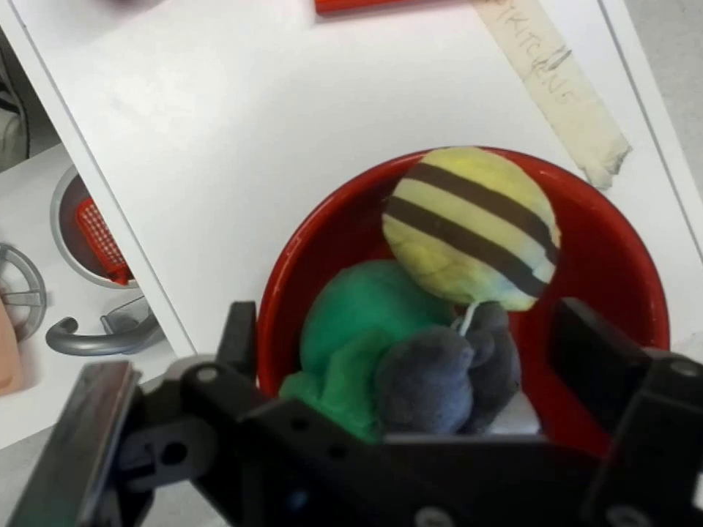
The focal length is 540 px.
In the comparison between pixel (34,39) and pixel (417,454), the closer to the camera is pixel (417,454).
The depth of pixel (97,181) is 9.9 inches.
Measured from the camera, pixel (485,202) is 6.5 inches away.
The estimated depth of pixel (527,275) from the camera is 7.0 inches.
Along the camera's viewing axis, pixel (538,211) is 6.9 inches out.
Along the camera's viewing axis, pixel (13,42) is 9.3 inches out.
